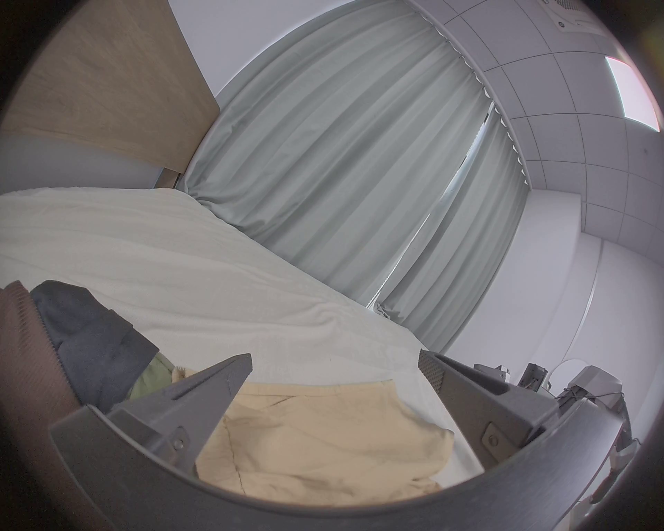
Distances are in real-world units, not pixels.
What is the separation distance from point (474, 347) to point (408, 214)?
5.591 ft

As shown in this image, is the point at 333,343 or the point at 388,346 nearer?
the point at 333,343

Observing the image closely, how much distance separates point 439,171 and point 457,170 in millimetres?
235

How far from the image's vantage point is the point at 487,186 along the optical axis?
125.6 centimetres

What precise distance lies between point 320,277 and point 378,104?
116.0 cm

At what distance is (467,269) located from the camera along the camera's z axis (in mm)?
1479

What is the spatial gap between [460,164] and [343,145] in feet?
3.281

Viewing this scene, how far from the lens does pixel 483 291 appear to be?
1.673 m

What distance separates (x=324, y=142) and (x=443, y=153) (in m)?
0.926

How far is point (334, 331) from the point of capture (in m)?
0.543

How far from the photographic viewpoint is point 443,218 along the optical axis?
1.250 meters

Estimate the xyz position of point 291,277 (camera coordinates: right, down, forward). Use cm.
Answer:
(-17.8, 5.0, 77.4)

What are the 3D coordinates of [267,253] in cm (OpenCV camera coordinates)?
(-32.5, -6.2, 87.2)

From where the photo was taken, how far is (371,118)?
2.891 feet

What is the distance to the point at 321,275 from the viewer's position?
1136mm

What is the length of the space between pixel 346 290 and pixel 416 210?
751mm

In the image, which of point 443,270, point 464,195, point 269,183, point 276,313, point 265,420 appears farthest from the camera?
point 443,270

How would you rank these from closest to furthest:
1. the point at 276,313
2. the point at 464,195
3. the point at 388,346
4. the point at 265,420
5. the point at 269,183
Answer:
the point at 265,420 → the point at 276,313 → the point at 388,346 → the point at 269,183 → the point at 464,195

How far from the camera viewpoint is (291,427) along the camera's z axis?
0.178 meters

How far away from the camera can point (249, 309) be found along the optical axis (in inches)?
14.13

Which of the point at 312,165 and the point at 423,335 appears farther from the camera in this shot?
the point at 423,335

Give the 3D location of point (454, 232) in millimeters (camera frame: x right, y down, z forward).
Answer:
(999, -275, 1270)
